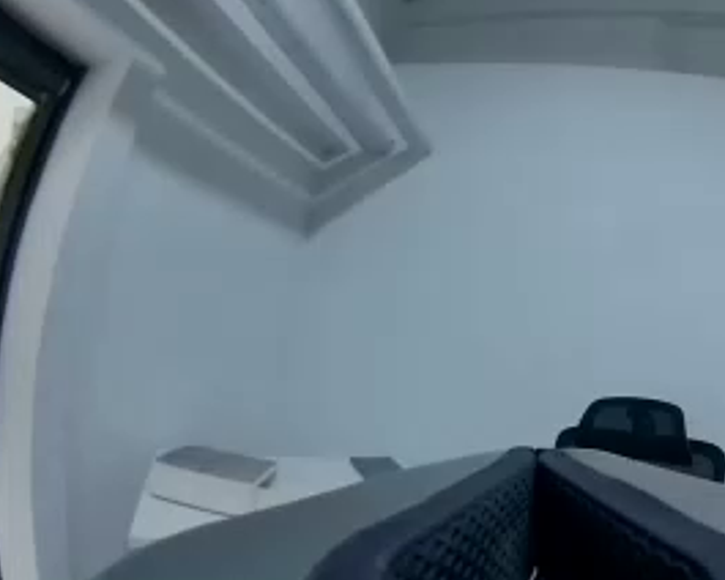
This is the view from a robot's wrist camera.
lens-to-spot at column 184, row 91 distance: 4 feet
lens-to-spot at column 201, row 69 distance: 4 feet
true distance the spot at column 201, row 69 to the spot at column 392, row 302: 4 feet
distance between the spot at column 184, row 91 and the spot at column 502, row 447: 5 feet
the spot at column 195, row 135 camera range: 4 feet
